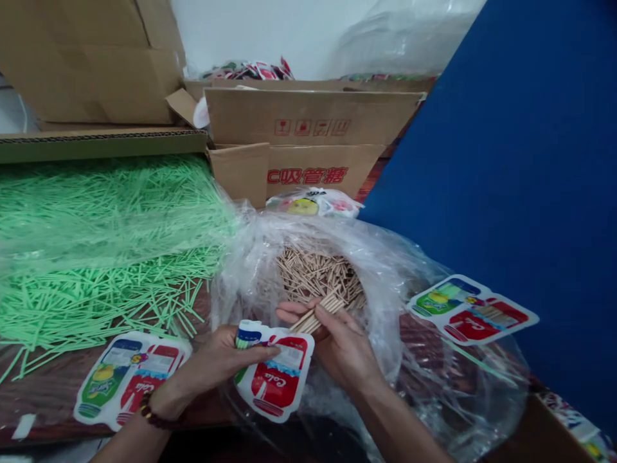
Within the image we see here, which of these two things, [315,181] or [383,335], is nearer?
[383,335]

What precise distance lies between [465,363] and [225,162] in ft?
2.151

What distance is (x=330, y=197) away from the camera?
2.046ft

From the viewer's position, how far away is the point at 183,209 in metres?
0.379

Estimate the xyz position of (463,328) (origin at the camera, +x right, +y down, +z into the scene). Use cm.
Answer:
(27.8, 23.9, 45.2)

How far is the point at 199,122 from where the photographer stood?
429 mm

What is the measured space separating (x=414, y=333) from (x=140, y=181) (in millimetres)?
699

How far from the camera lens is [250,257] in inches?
14.79

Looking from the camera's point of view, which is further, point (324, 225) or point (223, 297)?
point (324, 225)

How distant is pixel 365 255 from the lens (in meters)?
0.455

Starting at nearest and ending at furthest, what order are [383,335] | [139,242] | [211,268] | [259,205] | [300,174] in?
[139,242] → [383,335] → [211,268] → [259,205] → [300,174]

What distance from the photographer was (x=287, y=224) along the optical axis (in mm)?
470

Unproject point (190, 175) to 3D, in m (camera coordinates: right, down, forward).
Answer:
(-0.275, -0.179, 0.428)

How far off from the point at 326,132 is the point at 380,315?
1.783 feet

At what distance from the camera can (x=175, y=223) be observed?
14.33 inches

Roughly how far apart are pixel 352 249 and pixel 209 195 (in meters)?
0.354

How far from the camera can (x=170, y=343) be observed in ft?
1.009

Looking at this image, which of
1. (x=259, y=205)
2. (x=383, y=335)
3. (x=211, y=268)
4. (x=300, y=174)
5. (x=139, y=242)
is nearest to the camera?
(x=139, y=242)

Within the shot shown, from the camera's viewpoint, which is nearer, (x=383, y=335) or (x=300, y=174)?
(x=383, y=335)

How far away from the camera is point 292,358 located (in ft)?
0.807

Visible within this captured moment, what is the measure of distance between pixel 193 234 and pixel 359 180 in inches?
24.08

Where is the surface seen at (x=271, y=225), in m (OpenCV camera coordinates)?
(-0.082, -0.020, 0.442)

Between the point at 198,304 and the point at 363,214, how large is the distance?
53.1cm
